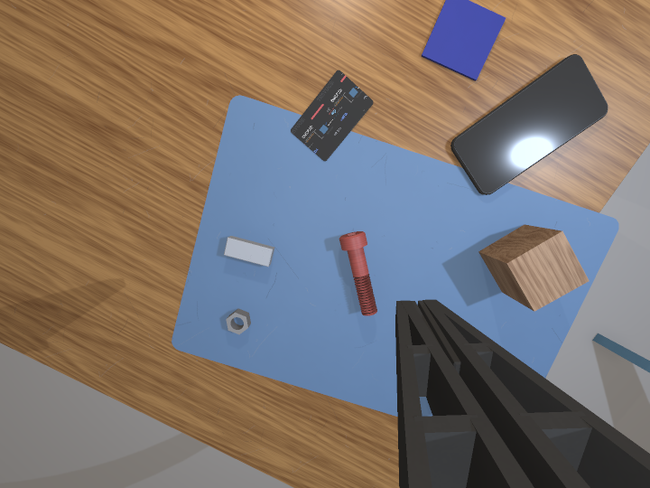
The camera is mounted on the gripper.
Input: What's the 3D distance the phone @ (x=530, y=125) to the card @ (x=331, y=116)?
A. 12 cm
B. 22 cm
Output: B
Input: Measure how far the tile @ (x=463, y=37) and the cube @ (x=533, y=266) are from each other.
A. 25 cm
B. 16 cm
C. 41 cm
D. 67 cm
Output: A
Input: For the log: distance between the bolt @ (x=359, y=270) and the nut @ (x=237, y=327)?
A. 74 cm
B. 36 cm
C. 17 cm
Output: C
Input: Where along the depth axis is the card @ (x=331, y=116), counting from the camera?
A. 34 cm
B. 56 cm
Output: A
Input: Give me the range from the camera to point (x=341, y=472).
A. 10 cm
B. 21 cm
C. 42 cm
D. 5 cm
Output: C
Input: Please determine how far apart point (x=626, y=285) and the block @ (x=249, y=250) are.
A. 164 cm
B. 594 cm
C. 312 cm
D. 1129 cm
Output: A
